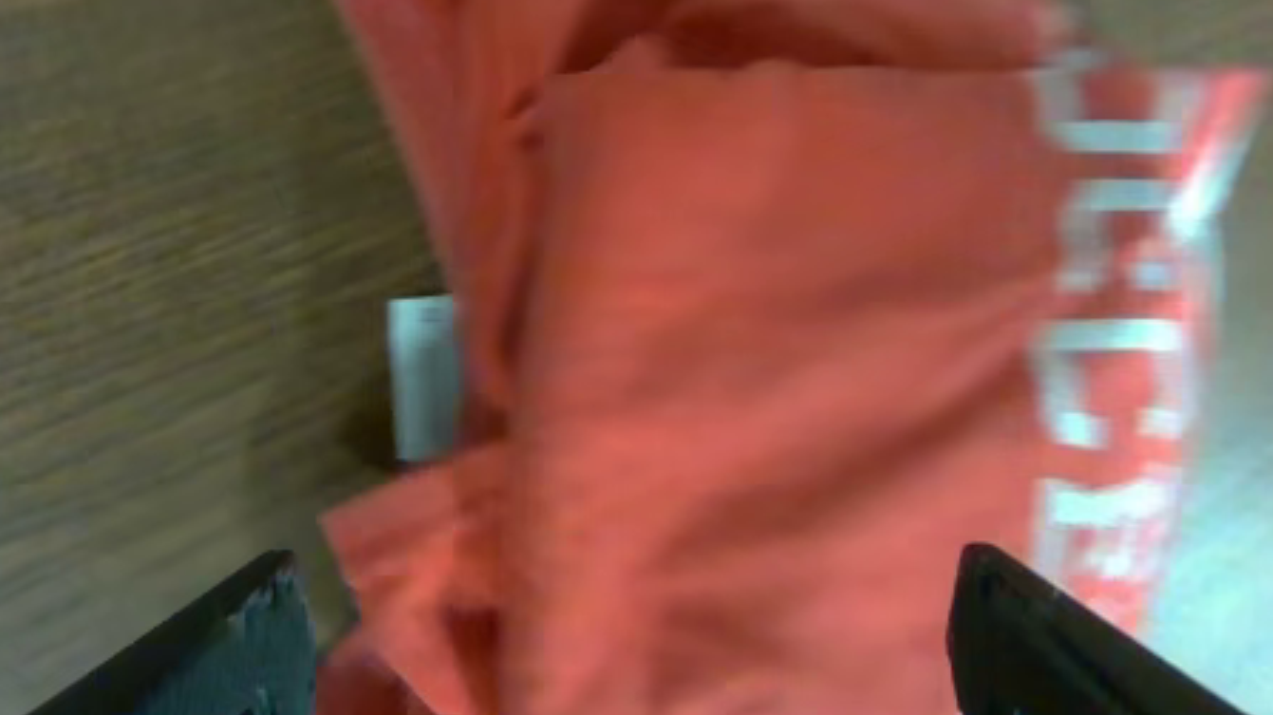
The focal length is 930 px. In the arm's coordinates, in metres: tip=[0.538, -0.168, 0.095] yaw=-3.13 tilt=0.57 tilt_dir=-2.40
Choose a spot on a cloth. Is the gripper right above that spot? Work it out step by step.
Cloth: pixel (821, 206)
Going straight down, the gripper lands at: (416, 392)
Gap right in the picture ≈ 0.070 m
Gap up in the picture ≈ 0.038 m
Picture right, in the arm's axes = (cos(yaw), sin(yaw)) = (cos(-3.13), sin(-3.13)) = (-1.000, -0.012)
Picture up, in the arm's axes = (-sin(yaw), cos(yaw)) = (0.012, -1.000)
Move = gap right × picture right + gap up × picture up = 0.070 × (-1.000, -0.012) + 0.038 × (0.012, -1.000) = (-0.070, -0.039) m
Target = tip + move = (0.538, -0.168) + (-0.070, -0.039) = (0.468, -0.207) m
Length of the move = √((-0.070)² + (-0.039)²) = 0.080 m
Lined up (within 0.02 m)? 0.080 ≥ 0.02, so no
